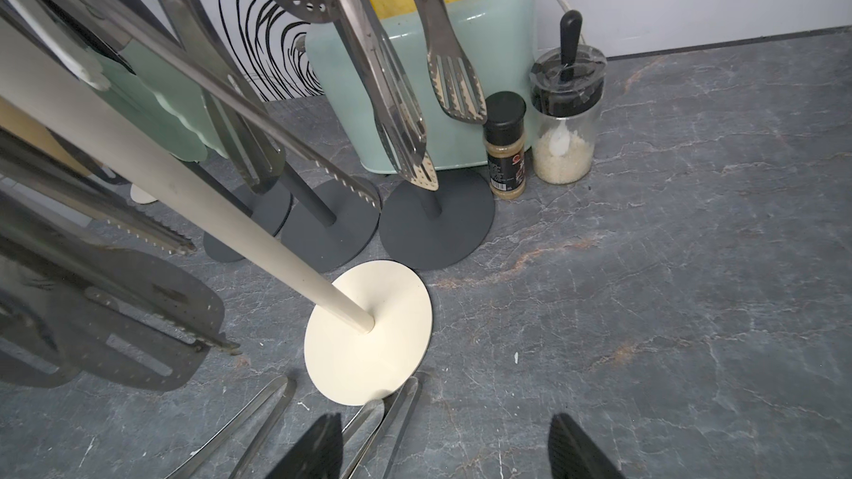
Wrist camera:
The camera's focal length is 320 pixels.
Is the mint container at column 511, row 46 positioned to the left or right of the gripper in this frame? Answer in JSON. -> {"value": "right"}
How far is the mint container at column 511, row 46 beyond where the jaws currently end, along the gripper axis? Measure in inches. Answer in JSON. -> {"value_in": 10.1}
